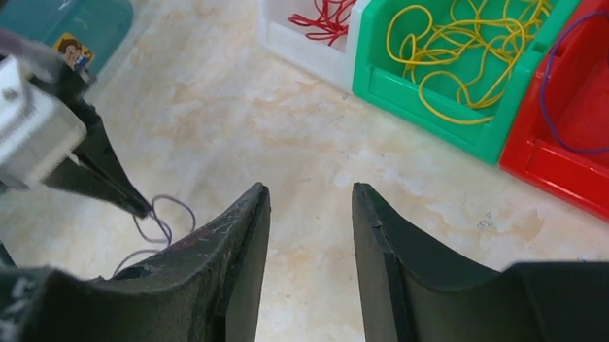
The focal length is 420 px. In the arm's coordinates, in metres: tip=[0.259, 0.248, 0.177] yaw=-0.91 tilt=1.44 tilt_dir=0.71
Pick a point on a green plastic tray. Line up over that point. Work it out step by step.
Green plastic tray: pixel (390, 85)
Spot straight below the gripper: (408, 285)
Error right in the image ≈ 0.013 m, after correcting for the viewing angle (in raw pixels, the point is left of the landing spot)
Error up in the image ≈ 0.124 m
Image right, in the arm's axes = (cos(yaw), sin(yaw)) = (cos(-0.91), sin(-0.91)) = (0.614, -0.790)
Image up, in the arm's axes = (-sin(yaw), cos(yaw)) = (0.790, 0.614)
Move = error right × image right + error up × image up = 0.013 × (0.614, -0.790) + 0.124 × (0.790, 0.614) = (0.106, 0.066) m
Goal = tip + move = (0.259, 0.248) + (0.106, 0.066) = (0.365, 0.314) m
Distance to move = √(0.106² + 0.066²) = 0.125 m
Lined up before the move (within 0.02 m)? 0.125 ≥ 0.02, so no
